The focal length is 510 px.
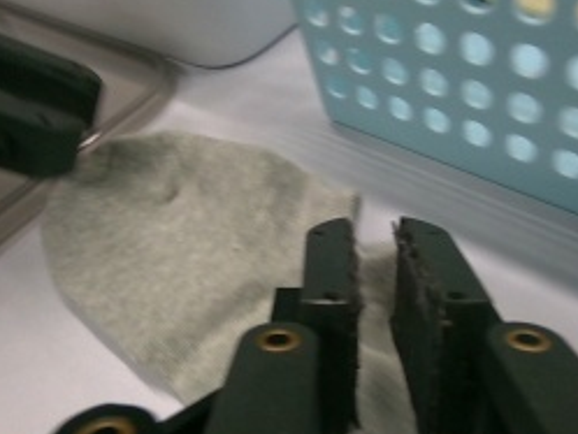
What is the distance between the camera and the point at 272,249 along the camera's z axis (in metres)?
0.169

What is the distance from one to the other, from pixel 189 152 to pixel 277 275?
6.6 centimetres

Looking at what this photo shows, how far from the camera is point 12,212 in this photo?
0.221 metres

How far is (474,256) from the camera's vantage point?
0.506 ft

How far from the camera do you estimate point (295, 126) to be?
0.221 metres

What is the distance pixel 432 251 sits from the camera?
0.090 m

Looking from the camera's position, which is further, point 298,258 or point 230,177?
point 230,177

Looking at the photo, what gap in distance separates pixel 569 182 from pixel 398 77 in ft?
0.207

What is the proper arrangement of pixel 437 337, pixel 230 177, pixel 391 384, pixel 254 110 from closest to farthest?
pixel 437 337, pixel 391 384, pixel 230 177, pixel 254 110

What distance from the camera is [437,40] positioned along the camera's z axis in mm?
143

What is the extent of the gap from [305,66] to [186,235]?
4.51 inches

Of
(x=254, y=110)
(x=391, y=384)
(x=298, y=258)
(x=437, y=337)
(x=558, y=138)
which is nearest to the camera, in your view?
(x=437, y=337)

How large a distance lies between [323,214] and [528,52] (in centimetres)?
8.0

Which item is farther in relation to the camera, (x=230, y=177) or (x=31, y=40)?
(x=31, y=40)

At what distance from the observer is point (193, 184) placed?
0.637ft

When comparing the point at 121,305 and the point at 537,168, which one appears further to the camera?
the point at 121,305

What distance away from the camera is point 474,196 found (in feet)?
0.556

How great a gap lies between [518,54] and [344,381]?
98mm

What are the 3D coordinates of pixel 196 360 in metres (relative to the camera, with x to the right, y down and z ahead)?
(-0.025, 0.040, 0.142)

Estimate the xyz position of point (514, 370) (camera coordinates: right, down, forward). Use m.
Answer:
(0.028, 0.019, 0.060)

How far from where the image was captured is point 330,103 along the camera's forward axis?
0.669 ft

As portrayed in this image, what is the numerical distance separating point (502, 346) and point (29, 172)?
15.1 centimetres

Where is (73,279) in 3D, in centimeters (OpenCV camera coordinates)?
(-7.6, 2.2, 18.4)
